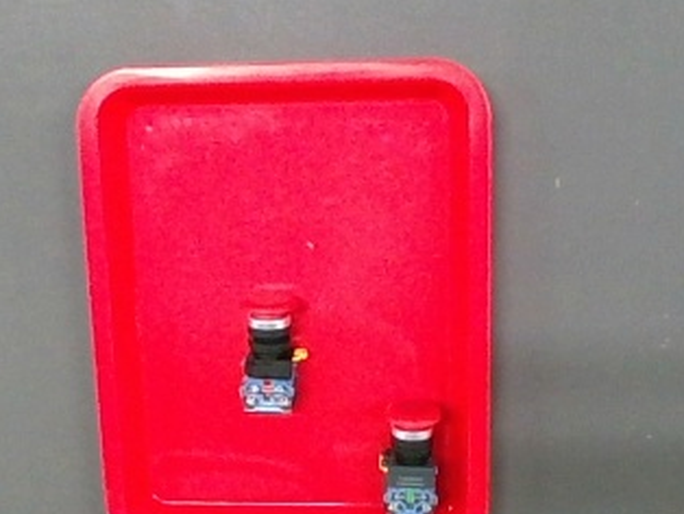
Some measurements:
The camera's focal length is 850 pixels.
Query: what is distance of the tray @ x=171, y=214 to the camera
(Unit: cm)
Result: About 57.9 centimeters.
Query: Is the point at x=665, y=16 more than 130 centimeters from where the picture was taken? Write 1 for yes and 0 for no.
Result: 0
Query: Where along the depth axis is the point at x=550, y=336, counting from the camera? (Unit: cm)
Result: About 57.7 centimeters.
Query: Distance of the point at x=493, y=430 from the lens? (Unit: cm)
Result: About 59.0 centimeters.
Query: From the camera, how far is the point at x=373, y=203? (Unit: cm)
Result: About 56.8 centimeters.
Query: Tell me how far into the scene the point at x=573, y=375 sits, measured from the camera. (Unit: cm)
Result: About 58.0 centimeters.
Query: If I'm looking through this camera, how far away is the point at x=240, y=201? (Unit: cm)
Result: About 57.4 centimeters.
